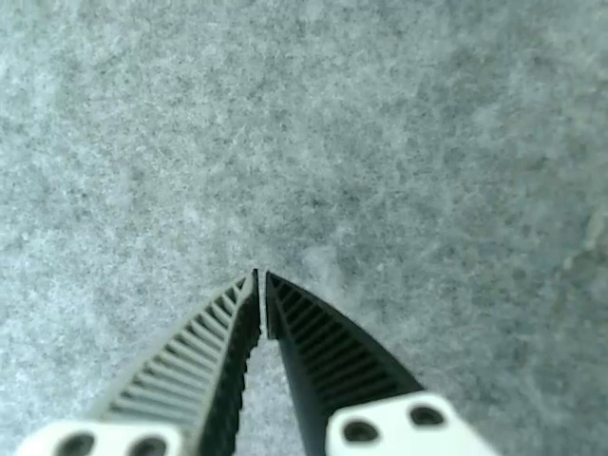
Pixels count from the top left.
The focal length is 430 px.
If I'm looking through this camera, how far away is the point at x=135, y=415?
Around 7.9 centimeters.

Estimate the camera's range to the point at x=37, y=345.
Around 16.3 centimeters.

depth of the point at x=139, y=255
Around 15.5 centimeters.

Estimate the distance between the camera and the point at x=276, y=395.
Around 15.3 centimeters.

